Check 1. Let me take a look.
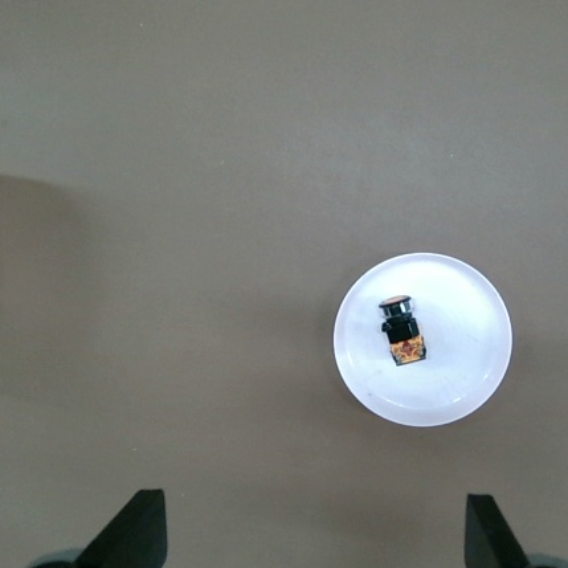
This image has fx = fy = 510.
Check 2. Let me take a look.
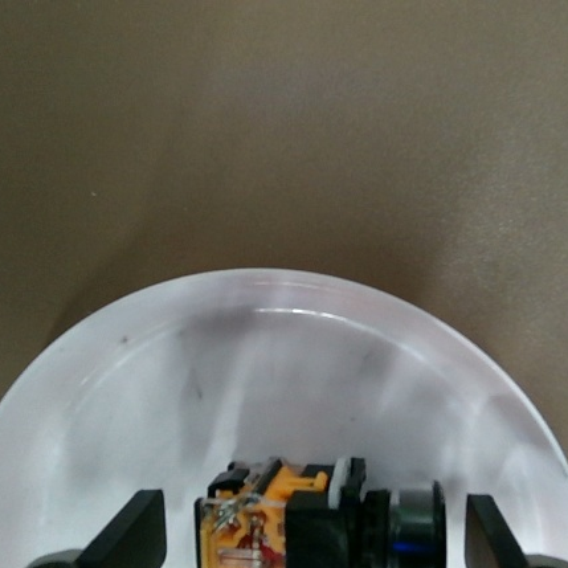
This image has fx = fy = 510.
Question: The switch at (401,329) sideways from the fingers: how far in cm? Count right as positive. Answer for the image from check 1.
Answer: +6.2

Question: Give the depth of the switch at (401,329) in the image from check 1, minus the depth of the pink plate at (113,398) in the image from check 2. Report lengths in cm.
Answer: 36.5

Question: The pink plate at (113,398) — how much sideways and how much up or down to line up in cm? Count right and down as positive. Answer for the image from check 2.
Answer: -6.3, -3.6

